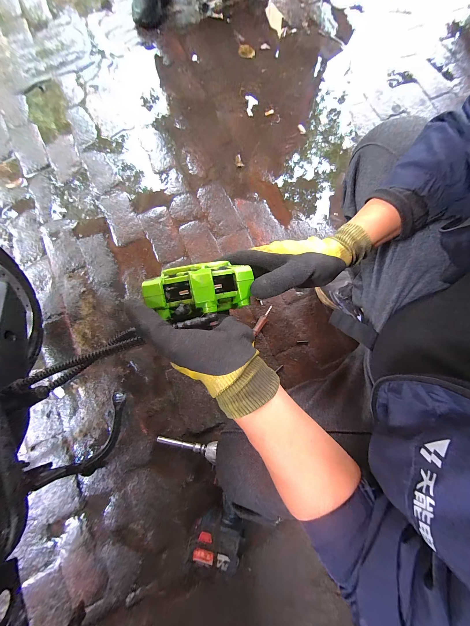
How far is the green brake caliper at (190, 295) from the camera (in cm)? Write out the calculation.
Opposite edges: (143, 299), (253, 280)
True span ≈ 13.7 cm
Apparent span = √((253 − 143)² + (299 − 280)²) = 112 px
Focal length ≈ 230 px
Distance from the camera = focal length × true span ÷ apparent span = 230 × 13.7 ÷ 112 = 28.1 cm
